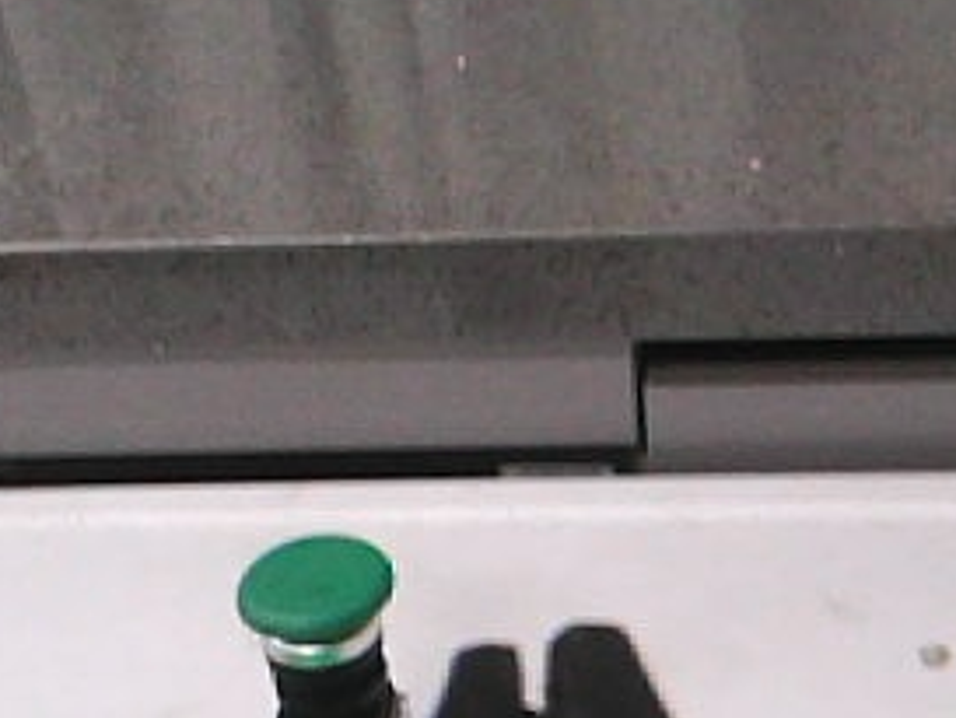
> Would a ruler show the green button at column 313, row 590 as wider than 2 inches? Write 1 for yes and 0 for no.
0
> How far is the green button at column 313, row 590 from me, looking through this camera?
16.3 inches.
